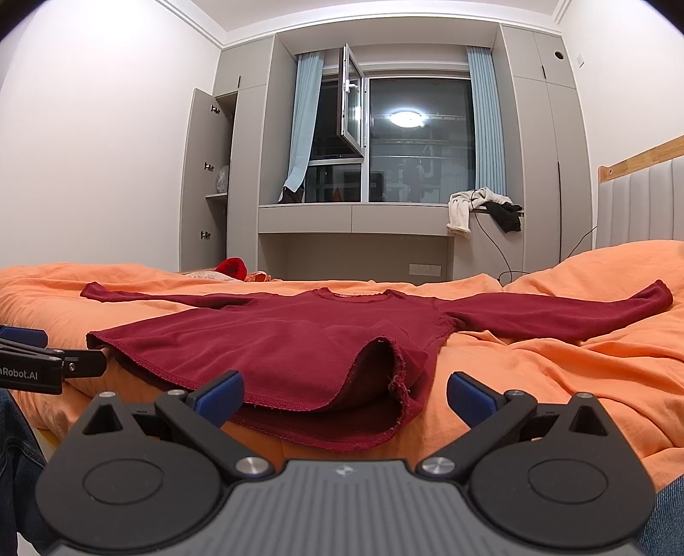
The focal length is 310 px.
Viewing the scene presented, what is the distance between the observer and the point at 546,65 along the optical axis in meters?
1.468

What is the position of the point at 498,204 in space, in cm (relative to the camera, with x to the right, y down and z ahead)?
(96.2, -59.6, 178.0)

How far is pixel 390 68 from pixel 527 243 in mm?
1982

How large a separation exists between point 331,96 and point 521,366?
9.956 ft

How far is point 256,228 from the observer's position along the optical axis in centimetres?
220.8

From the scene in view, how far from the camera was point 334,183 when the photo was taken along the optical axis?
2785 millimetres

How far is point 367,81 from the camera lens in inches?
97.50

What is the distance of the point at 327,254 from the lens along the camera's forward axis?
266.8 centimetres

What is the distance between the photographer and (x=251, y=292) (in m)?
0.736

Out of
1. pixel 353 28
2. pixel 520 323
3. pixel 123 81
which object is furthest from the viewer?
pixel 353 28

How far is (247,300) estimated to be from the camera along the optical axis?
24.61 inches

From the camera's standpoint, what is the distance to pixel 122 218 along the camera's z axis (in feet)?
5.273

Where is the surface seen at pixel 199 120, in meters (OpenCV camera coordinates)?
(-1.188, -1.445, 2.079)

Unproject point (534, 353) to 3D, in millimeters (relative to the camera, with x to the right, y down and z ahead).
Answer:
(225, 66, 328)

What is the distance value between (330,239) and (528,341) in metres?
2.369

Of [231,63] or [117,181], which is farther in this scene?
[231,63]

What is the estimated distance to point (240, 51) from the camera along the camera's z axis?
2042 mm

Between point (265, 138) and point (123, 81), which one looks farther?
point (265, 138)

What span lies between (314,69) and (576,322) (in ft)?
9.640

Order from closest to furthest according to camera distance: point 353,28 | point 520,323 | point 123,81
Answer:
1. point 520,323
2. point 123,81
3. point 353,28

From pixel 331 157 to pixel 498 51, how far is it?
1.789m

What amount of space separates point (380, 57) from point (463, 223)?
1884 millimetres

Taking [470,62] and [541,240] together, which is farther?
[470,62]
